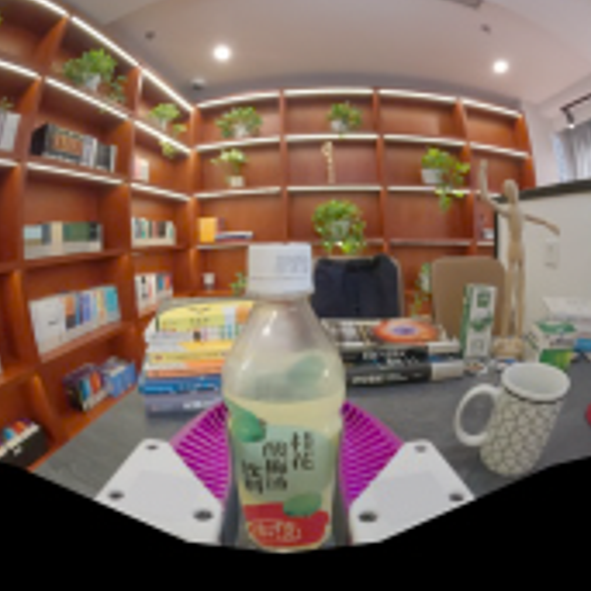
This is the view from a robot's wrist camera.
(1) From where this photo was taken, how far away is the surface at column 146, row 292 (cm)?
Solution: Around 208 centimetres
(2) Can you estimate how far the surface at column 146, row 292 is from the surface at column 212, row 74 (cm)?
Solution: Around 190 centimetres
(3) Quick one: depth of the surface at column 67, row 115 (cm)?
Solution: Around 113 centimetres
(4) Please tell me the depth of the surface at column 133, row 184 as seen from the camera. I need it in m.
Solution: Around 1.63 metres
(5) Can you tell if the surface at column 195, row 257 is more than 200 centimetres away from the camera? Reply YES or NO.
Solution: YES
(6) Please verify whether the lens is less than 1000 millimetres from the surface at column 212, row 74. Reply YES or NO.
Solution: NO
